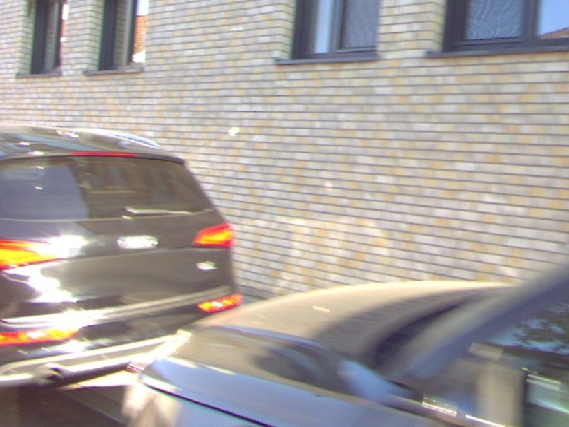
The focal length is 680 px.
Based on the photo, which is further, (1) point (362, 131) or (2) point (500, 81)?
(1) point (362, 131)

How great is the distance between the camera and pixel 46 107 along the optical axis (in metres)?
11.2

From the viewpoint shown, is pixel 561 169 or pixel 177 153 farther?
pixel 177 153

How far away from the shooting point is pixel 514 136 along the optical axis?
530cm

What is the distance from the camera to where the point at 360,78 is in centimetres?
658

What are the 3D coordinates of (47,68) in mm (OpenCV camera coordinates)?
(-3769, -2299, 12275)

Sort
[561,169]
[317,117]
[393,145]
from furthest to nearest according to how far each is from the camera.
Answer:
[317,117] > [393,145] > [561,169]

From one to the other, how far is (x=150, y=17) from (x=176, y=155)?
6.11 ft

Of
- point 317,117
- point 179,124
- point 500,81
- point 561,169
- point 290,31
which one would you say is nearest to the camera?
point 561,169

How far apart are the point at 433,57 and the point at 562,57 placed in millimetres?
1205

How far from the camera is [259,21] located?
7.75m

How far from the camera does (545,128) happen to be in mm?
5128

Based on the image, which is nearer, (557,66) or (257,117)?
(557,66)

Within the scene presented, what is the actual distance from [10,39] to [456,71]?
8820 millimetres

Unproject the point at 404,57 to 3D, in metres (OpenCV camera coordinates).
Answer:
(1.10, -1.39, 6.18)

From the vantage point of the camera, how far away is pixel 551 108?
16.6 feet

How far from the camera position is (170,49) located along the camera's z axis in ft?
29.3

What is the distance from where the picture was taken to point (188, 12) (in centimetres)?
873

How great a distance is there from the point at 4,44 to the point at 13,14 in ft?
1.70

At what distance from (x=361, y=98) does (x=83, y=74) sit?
17.5ft

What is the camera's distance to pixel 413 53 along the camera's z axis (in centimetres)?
613

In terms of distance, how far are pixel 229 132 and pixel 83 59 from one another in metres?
3.43

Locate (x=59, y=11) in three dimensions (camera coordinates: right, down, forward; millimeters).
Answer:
(-3414, -3051, 11673)
